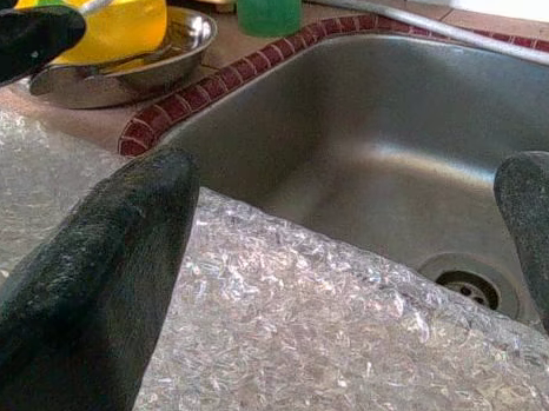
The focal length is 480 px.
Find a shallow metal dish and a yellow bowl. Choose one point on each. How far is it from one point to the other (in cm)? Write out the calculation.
Shallow metal dish: at (99, 85), depth ≈ 29.2 cm
Yellow bowl: at (126, 28), depth ≈ 31.0 cm
Offset in the image plane ≈ 4.0 cm
Depth offset = 31.0 - 29.2 = 1.8 cm
Distance = √(offset in the image plane² + depth offset²) = √(4.0² + 1.8²) = 4.4 cm
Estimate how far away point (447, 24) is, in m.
0.46
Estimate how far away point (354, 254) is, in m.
0.17
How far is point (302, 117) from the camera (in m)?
0.46
